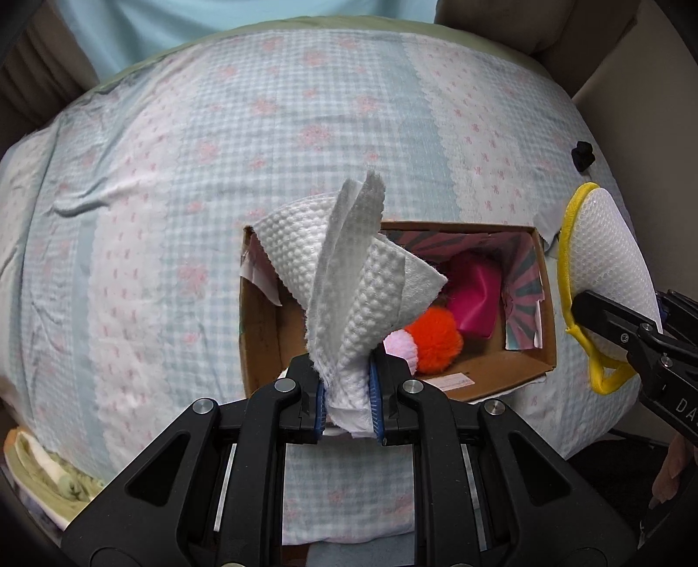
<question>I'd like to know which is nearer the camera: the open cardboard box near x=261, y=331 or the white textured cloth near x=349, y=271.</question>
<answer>The white textured cloth</answer>
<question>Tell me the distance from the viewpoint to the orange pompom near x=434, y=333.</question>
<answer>Approximately 260mm</answer>
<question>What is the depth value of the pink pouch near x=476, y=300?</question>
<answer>Approximately 278mm</answer>
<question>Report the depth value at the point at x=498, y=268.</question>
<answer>Approximately 303mm</answer>
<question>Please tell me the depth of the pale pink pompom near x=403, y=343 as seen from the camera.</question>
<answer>Approximately 236mm</answer>
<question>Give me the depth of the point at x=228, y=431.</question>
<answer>Approximately 63mm</answer>
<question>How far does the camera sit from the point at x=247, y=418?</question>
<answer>Approximately 63mm</answer>
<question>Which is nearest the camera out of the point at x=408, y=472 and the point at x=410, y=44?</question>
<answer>The point at x=408, y=472</answer>
